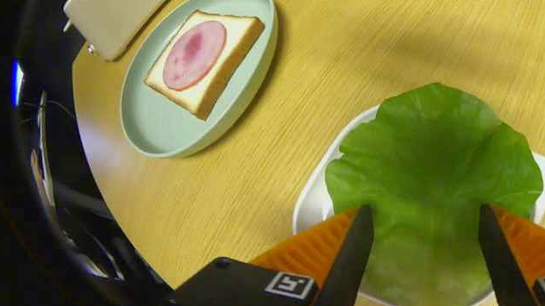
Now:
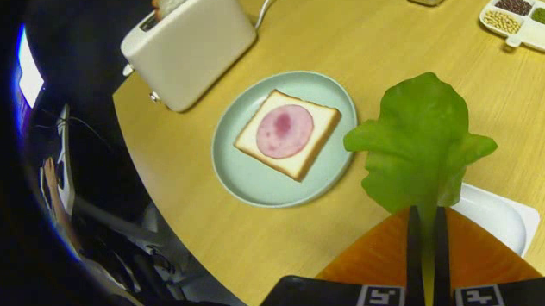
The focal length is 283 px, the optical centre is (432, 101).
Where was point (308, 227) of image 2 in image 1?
[211, 185]
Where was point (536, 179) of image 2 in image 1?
[544, 109]
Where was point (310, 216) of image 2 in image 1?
[214, 168]
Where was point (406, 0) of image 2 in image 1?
out of view
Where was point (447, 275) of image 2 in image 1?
on the gripper
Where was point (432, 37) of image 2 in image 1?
out of view
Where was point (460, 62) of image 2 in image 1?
out of view
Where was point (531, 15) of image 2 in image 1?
out of view
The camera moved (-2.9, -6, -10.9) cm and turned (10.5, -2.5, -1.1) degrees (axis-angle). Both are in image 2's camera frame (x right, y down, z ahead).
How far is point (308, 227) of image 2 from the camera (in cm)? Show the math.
Same point in image 1: (211, 185)
Lens distortion: too large to triangulate
Depth ≈ 26.2 cm
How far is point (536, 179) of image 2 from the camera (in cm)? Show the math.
Same point in image 1: (544, 109)
Lens distortion: too large to triangulate
Depth ≈ 29.3 cm
